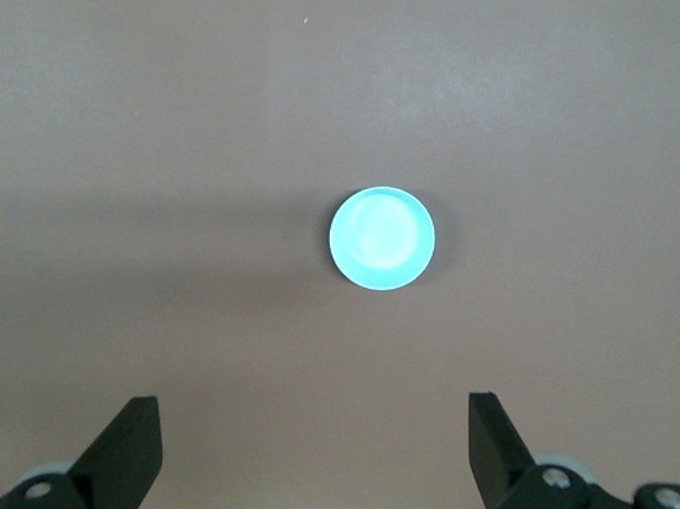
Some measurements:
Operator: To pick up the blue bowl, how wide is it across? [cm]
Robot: 12.2
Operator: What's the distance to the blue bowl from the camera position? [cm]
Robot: 63.3
